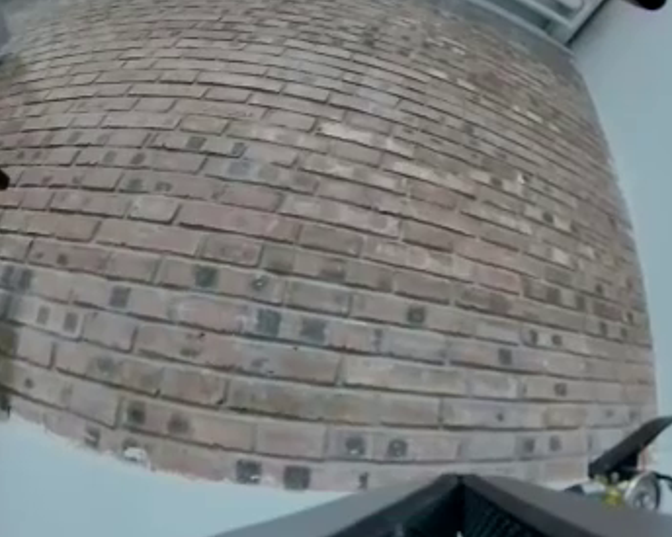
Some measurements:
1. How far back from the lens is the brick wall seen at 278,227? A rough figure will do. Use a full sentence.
The distance from the camera to the brick wall seen at 278,227 is 0.57 meters.
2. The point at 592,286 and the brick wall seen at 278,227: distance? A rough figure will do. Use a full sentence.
A string stretched from the point at 592,286 to the brick wall seen at 278,227 would measure 0.77 meters.
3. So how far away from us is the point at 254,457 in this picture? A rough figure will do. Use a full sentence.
The point at 254,457 sits 0.41 meters from the camera.
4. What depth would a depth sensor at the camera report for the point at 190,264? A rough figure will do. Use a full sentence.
The camera is separated from the point at 190,264 by 0.53 meters.
